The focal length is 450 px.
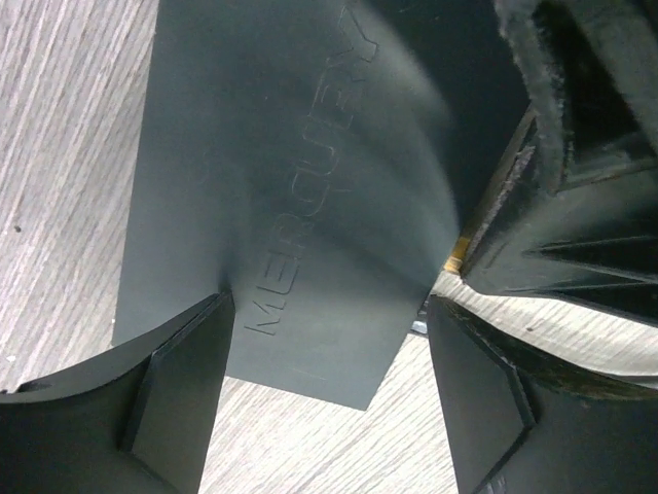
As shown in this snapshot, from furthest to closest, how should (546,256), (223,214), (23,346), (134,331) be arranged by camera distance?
1. (23,346)
2. (134,331)
3. (223,214)
4. (546,256)

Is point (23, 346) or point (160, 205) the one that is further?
point (23, 346)

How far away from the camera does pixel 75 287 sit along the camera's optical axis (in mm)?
179

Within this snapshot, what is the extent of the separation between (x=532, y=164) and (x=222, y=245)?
0.091 m

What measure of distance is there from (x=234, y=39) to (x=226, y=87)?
12 millimetres

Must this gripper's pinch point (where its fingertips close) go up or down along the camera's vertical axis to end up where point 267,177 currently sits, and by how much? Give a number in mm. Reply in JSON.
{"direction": "up", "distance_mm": 38}

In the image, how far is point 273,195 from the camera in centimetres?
13.0

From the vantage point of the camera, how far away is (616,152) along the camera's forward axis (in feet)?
0.218

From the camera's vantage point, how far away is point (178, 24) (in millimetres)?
109

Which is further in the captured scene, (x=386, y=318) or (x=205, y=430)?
(x=386, y=318)

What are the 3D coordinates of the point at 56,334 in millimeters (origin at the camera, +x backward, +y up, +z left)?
(-191, -38, 117)

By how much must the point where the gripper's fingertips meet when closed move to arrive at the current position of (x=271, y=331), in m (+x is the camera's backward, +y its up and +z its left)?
(-0.006, -0.011, 0.019)

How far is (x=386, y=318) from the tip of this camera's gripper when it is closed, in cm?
2.1

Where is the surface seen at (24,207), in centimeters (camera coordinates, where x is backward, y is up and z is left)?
(-16.3, 1.5, 11.1)

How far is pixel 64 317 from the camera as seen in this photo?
0.186m

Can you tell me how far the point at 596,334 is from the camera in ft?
0.610

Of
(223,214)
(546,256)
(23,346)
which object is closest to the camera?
(546,256)

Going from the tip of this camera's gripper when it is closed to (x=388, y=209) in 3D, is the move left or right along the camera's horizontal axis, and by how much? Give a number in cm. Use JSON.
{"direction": "right", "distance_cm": 1.8}

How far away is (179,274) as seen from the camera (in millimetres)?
146

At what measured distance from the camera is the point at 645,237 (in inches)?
3.70

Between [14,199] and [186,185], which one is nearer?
[186,185]

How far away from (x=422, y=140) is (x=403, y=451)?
16.7 cm

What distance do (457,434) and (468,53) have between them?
96mm

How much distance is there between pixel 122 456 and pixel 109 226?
0.110 m

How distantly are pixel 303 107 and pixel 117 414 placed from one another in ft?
0.273

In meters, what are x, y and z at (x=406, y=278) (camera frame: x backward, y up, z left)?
(-0.143, -0.010, -0.025)

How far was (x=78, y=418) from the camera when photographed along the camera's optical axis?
0.207 feet
